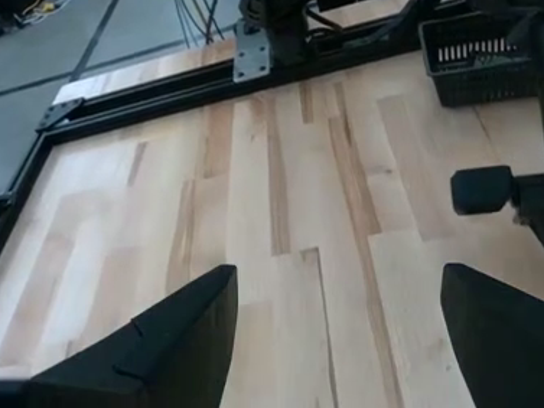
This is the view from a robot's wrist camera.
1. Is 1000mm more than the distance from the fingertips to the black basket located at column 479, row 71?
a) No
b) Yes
b)
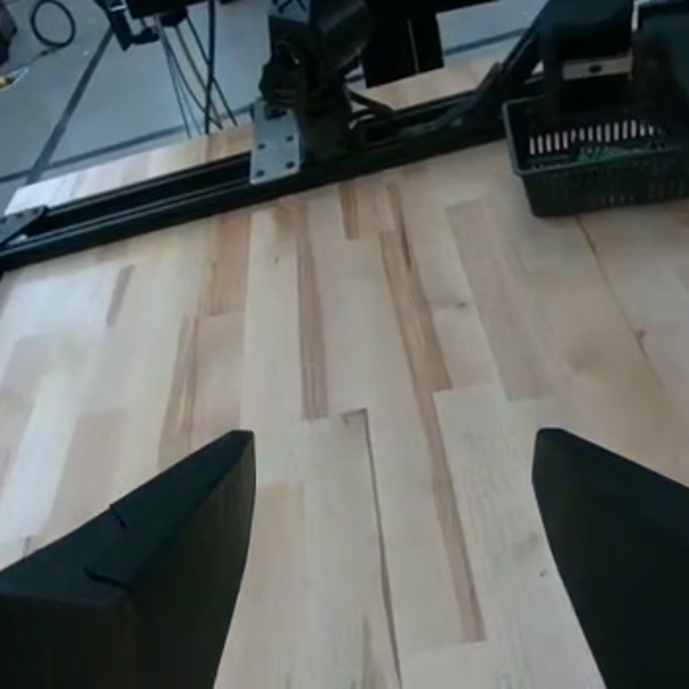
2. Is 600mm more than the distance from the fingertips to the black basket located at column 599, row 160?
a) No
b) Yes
b)
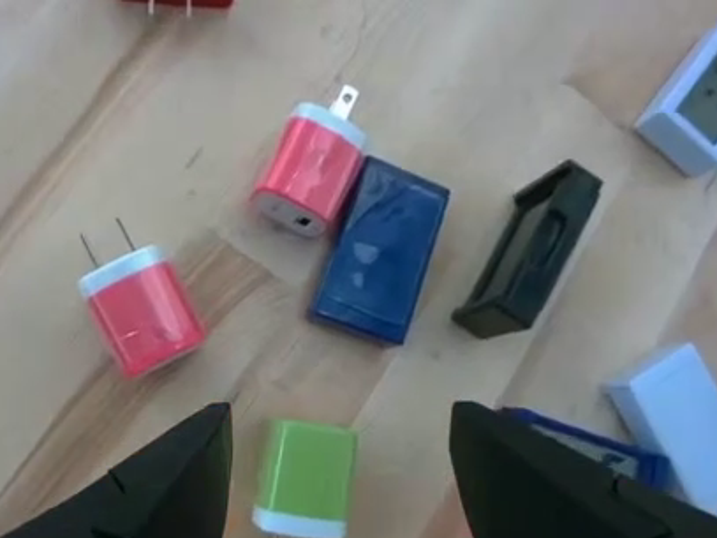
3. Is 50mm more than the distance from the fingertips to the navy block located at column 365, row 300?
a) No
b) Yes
a)
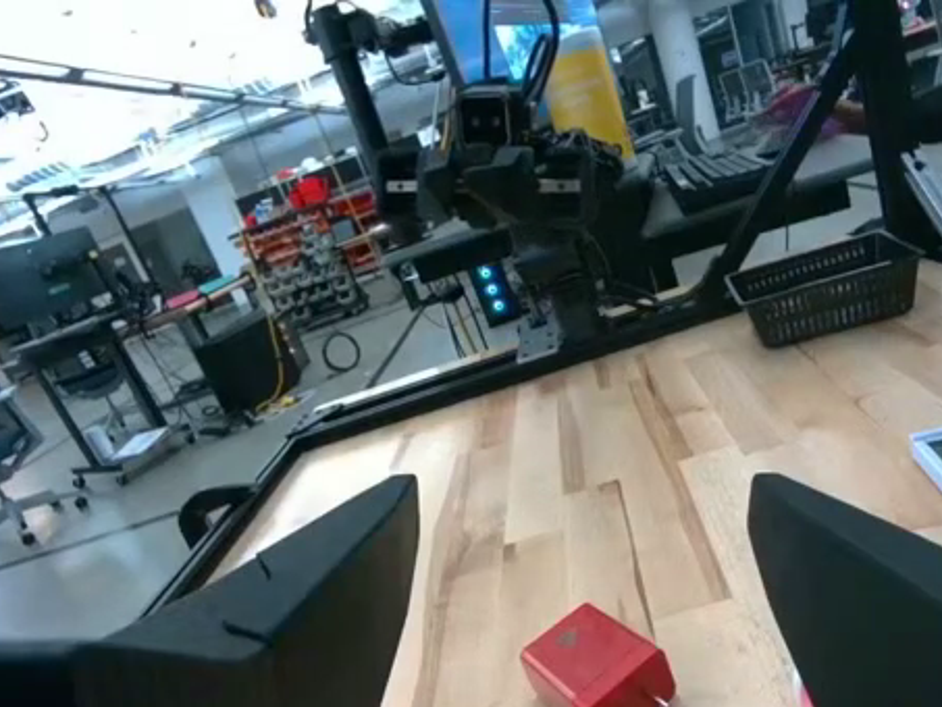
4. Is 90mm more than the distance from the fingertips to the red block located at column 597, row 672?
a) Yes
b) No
b)
